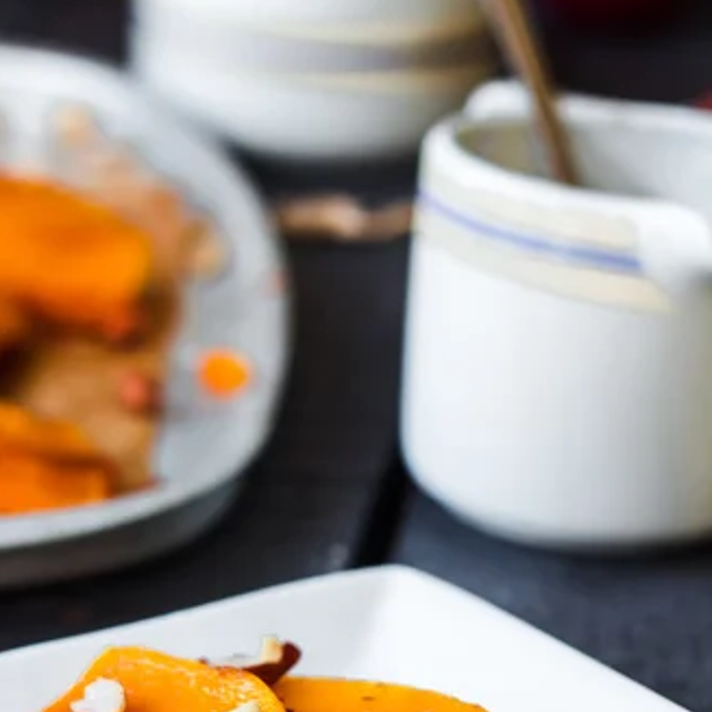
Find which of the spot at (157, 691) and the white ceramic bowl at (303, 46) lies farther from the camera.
Between the spot at (157, 691) and the white ceramic bowl at (303, 46), the object deeper in the scene is the white ceramic bowl at (303, 46).
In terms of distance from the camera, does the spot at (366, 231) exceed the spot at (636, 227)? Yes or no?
yes
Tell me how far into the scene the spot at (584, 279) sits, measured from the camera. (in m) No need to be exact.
From where the picture was taken, the spot at (584, 279) is about 0.73 m away.
